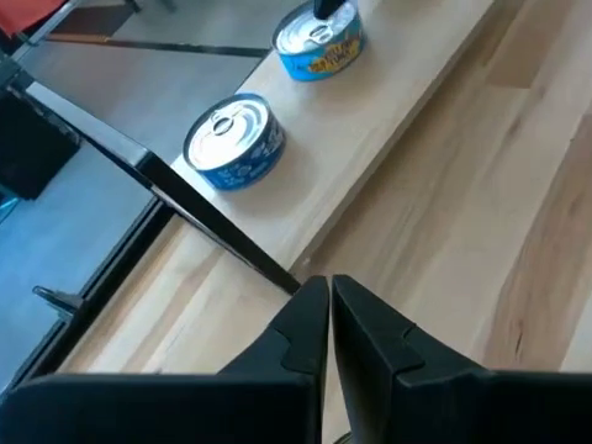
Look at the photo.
- What's the range from the camera to the point at (x=353, y=193) in millimeters?
- 296 millimeters
- For this image, determine the depth of the point at (x=534, y=163). Measure in millimeters.
- 289 millimeters
- how far is it the point at (x=142, y=94) to the point at (x=418, y=354)
Measure in millimeters.
- 2855 millimeters
- The point at (x=142, y=94) vs the point at (x=400, y=225): is the first one farther from the camera?
- Yes
- Length of the straight line joining the point at (x=353, y=193) and the point at (x=534, y=163) in millimeters?
- 133 millimeters
- which is nearer, the point at (x=418, y=354) or the point at (x=220, y=299)
- The point at (x=418, y=354)
